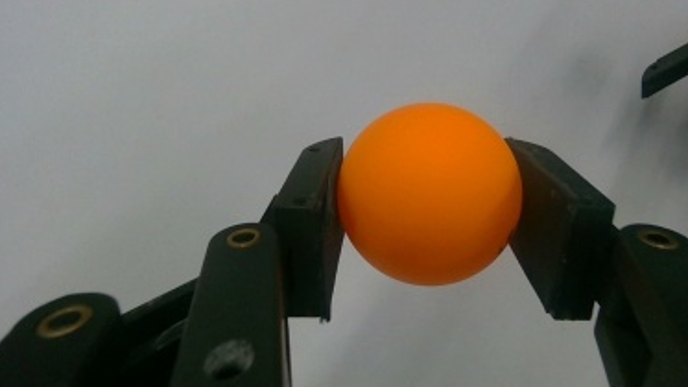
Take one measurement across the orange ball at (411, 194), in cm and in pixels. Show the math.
Actual size ≈ 4.1 cm
Edge pixels: (338, 194), (521, 194)
Apparent size = 521 - 338 = 183 px
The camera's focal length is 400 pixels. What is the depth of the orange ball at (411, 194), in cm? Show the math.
Distance from the camera = focal length × actual size / apparent size = 400 × 4.1 / 183 = 9.0 cm
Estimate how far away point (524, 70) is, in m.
0.30
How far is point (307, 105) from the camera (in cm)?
25.3
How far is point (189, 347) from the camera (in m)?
0.05
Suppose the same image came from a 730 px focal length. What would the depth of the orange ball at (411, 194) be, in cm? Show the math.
Distance from the camera = focal length × actual size / apparent size = 730 × 4.1 / 183 = 16.4 cm
